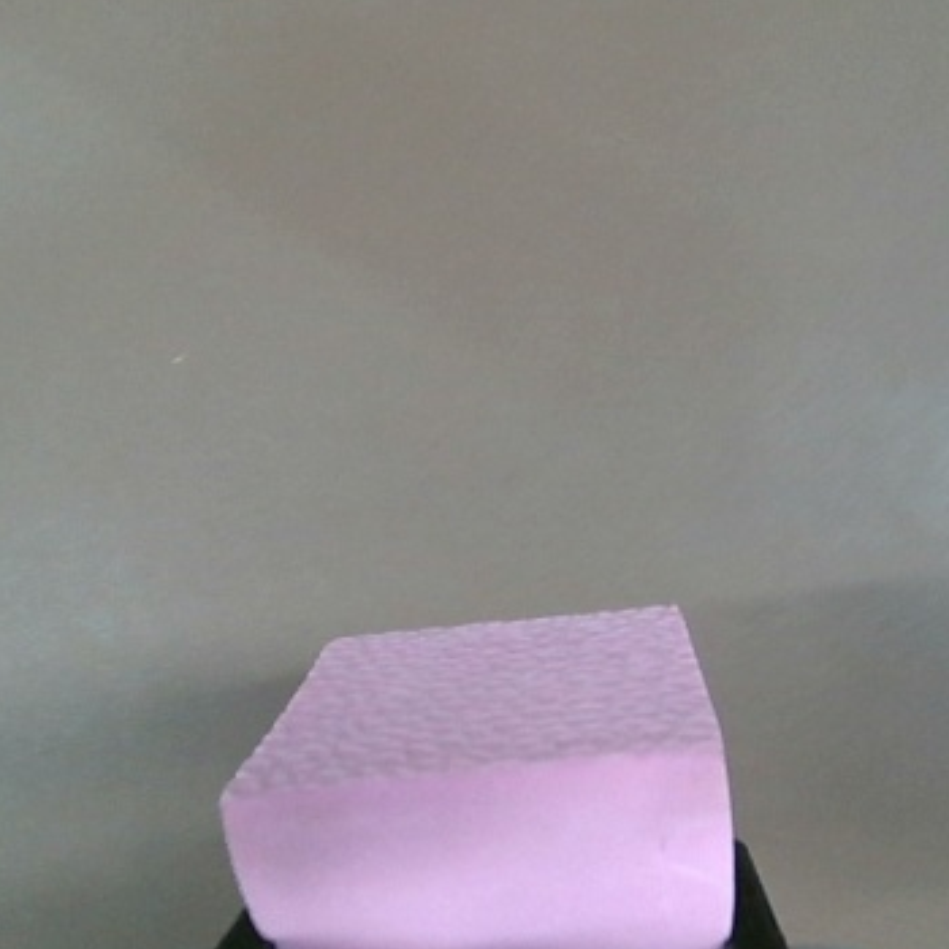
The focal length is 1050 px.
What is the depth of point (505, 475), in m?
0.299
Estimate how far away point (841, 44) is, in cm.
30.3
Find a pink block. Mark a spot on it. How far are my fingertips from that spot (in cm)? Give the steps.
Where the fingertips would meet: at (517, 882), depth ≈ 16.4 cm
Pink block: at (481, 814), depth ≈ 12.0 cm
Forward = object depth - fingertip depth = 12.0 - 16.4 = -4.4 cm
Right of the fingertips ≈ -0.1 cm
Down from the fingertips ≈ -2.4 cm
Total distance = √(forward² + right² + down²) = √((-4.4)² + (-0.1)² + (-2.4)²) = 5.0 cm
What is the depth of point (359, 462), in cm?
30.1
